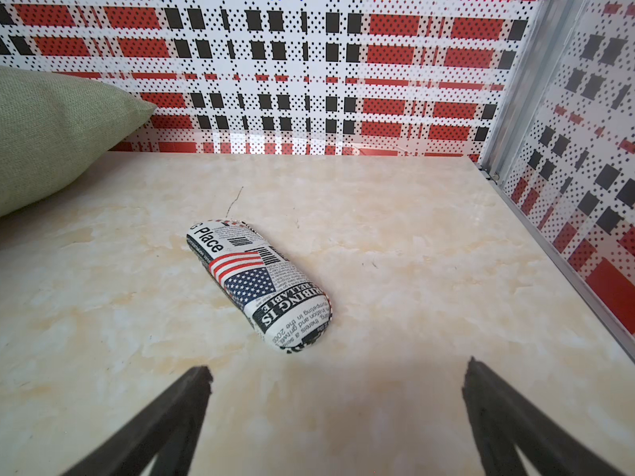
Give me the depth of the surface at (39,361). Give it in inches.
8.2 in
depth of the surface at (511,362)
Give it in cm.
19.7 cm
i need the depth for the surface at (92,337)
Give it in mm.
221 mm
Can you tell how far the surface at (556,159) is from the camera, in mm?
328 mm
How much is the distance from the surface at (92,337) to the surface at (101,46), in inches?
15.9 in
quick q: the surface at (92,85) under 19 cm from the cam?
No
